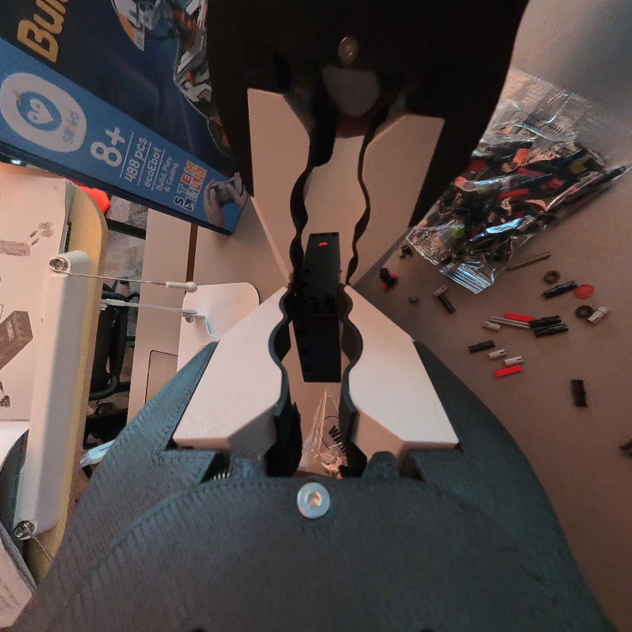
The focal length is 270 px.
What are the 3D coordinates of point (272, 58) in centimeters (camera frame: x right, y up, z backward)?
(-1.4, 8.4, -8.7)

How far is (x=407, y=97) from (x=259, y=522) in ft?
0.40

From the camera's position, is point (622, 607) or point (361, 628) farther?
point (622, 607)

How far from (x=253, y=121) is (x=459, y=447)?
0.411ft

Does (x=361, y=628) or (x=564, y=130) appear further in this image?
(x=564, y=130)

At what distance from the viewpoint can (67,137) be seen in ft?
0.67

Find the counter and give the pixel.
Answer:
(513, 427)

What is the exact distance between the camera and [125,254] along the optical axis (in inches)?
89.51

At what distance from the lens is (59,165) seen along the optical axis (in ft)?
0.68

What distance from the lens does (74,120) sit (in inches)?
7.97

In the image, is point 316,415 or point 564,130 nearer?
point 564,130

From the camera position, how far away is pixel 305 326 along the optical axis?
13.9cm

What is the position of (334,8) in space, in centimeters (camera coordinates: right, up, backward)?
(0.5, 8.5, -7.3)

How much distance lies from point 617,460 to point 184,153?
412 mm

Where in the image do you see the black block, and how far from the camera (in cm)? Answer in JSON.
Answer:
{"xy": [319, 297], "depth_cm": 14.2}

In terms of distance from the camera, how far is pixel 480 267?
19.0cm

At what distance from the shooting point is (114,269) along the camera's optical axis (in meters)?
2.42

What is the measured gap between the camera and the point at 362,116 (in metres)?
0.12

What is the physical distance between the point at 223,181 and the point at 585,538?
0.43 meters

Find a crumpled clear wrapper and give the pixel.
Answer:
[330, 434]

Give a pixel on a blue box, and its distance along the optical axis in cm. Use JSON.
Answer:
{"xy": [113, 150], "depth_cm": 22.8}
